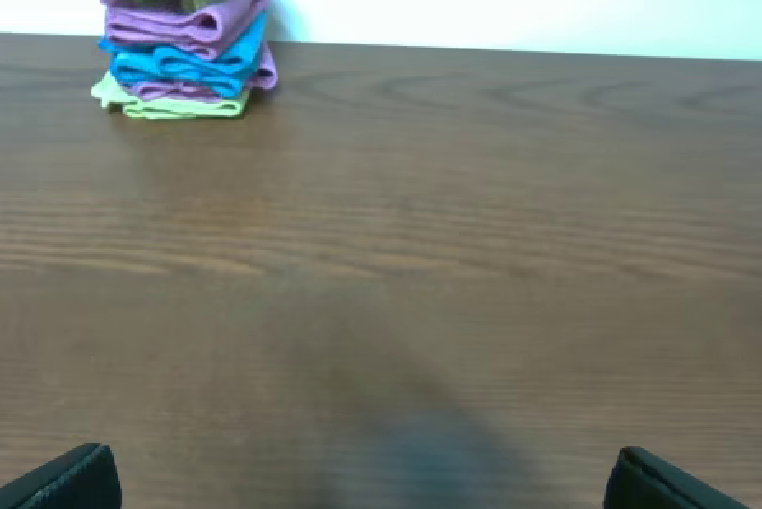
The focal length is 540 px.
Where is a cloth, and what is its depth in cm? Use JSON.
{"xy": [147, 20], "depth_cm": 39.8}
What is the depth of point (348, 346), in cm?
31.1
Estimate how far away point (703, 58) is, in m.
0.612
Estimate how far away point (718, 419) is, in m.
0.288
